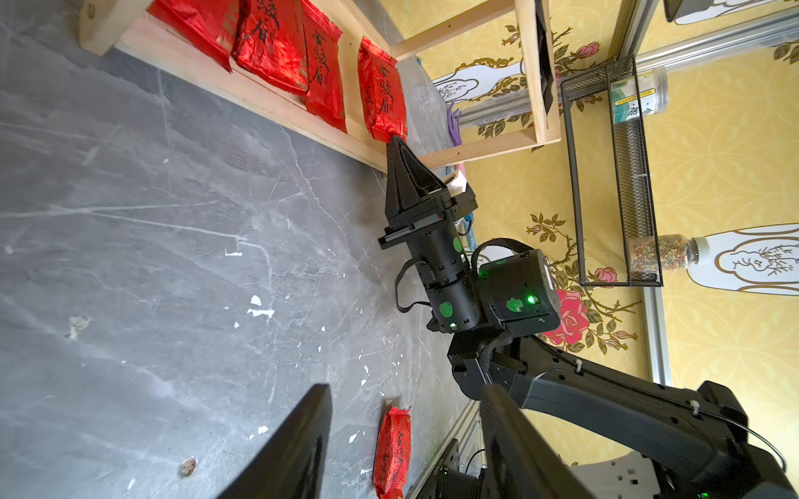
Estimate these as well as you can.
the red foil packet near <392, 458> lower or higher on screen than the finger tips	lower
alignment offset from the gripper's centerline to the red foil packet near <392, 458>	left 1.1 centimeters, down 28.7 centimeters
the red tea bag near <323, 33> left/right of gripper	left
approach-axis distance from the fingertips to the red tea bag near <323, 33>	25.5 centimeters
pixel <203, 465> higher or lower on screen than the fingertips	lower
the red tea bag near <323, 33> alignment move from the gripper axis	left 7.4 centimeters, up 13.4 centimeters
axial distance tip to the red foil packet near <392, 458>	13.0 centimeters
